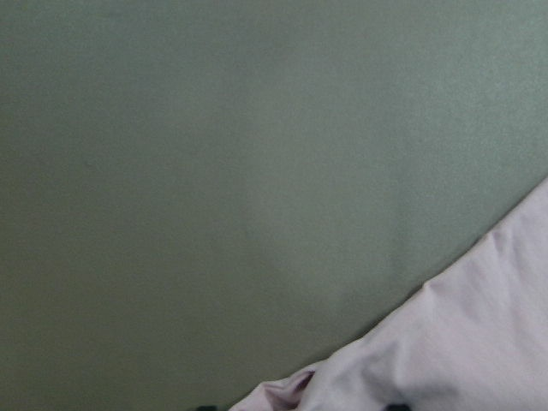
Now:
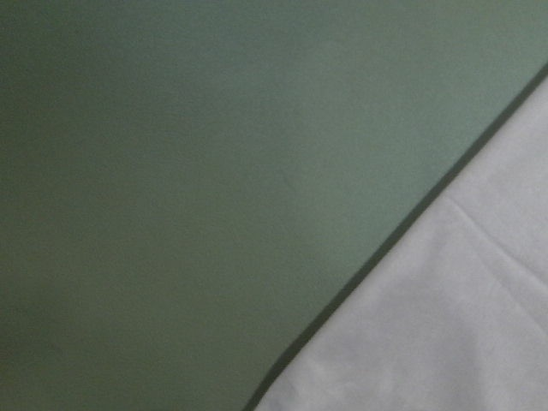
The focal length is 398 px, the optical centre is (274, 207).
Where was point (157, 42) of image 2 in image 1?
out of view
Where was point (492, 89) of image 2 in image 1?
[272, 23]
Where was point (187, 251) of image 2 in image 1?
[5, 258]
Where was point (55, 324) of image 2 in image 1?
out of view
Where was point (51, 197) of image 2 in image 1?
out of view
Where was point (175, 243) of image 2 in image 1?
out of view
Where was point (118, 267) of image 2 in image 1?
out of view
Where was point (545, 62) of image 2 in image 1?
out of view
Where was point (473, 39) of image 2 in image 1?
out of view
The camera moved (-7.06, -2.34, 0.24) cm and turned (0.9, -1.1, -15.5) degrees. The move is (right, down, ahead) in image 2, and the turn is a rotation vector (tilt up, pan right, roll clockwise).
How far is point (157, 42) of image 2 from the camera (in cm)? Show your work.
Same point in image 1: out of view, so can't triangulate
Depth by eye: about 16.9 cm
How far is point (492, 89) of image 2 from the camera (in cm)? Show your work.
Same point in image 1: (272, 23)
Lens distortion: small
With the camera's turn undone = (272, 23) rotated by (-0.9, 1.1, 15.5) degrees = (328, 37)
Shift in x = 328 - 492 = -164 px
Pixels from centre = 328 - 274 = 54 px
Depth = (focal length * move right - pixels from centre * move ahead) / shift = (398 * (-7.06) - 54 * 0.24) / (-164) = (-2809.88 - 12.96) / (-164) = -2822.84 / (-164) = 17.2 cm
